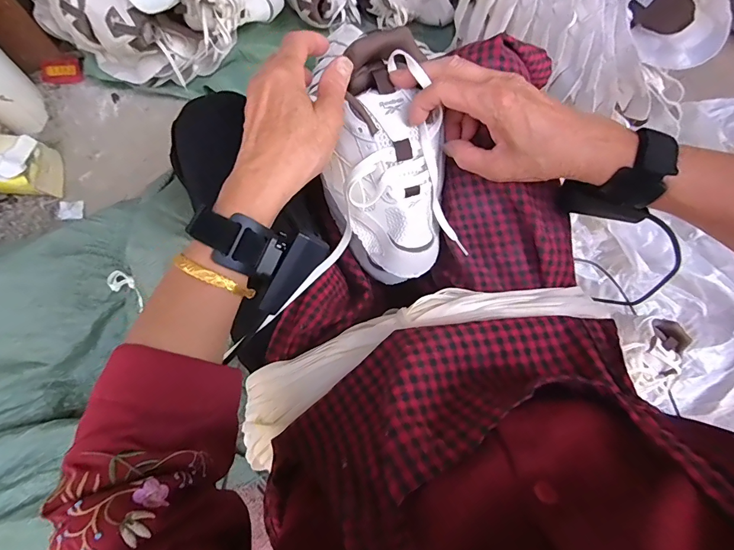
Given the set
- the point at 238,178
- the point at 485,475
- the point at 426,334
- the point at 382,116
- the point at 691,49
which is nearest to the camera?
the point at 485,475

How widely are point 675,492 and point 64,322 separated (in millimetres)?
776

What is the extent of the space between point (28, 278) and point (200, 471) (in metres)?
0.57

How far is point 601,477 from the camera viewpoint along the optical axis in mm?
195

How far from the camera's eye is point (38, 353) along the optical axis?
0.61 metres

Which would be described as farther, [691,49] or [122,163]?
[122,163]

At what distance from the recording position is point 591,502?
182 mm

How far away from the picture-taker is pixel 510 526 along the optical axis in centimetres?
18.4

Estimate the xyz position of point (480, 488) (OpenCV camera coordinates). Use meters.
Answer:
(0.059, 0.112, 0.203)

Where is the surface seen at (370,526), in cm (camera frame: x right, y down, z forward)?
(0.2, 12.6, 19.4)

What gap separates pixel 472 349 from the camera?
0.30 meters

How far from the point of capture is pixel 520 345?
0.30 m

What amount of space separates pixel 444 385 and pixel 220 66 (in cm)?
87.0

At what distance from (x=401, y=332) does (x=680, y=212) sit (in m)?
0.23

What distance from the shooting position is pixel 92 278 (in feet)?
2.10

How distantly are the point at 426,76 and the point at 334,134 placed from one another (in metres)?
0.10

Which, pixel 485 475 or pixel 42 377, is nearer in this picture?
pixel 485 475

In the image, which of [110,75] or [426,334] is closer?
[426,334]

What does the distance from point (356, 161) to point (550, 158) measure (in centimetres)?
15.8

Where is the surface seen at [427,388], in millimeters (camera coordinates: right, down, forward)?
(42, 79, 269)

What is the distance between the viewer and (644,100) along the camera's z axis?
2.149 ft

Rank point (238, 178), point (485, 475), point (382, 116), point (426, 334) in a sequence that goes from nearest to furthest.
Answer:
point (485, 475)
point (238, 178)
point (426, 334)
point (382, 116)

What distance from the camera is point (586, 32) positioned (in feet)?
2.06
